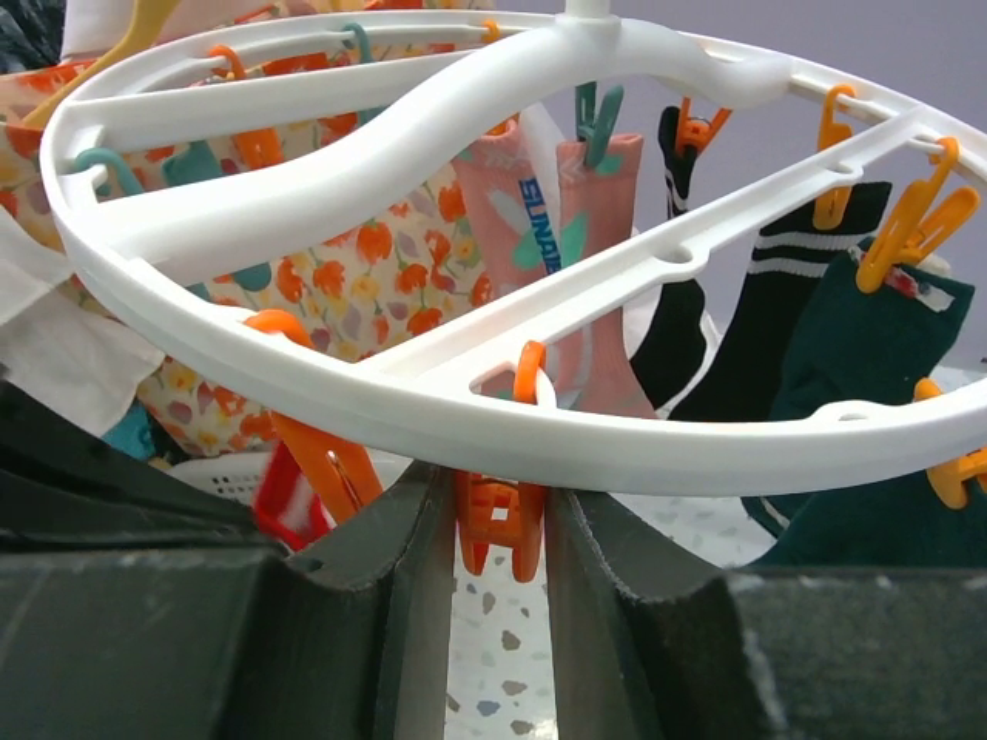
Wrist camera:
Input: How far are the gripper fingertips from the orange clip located at (x=481, y=497) (cm)? Number only.
Output: 2.0
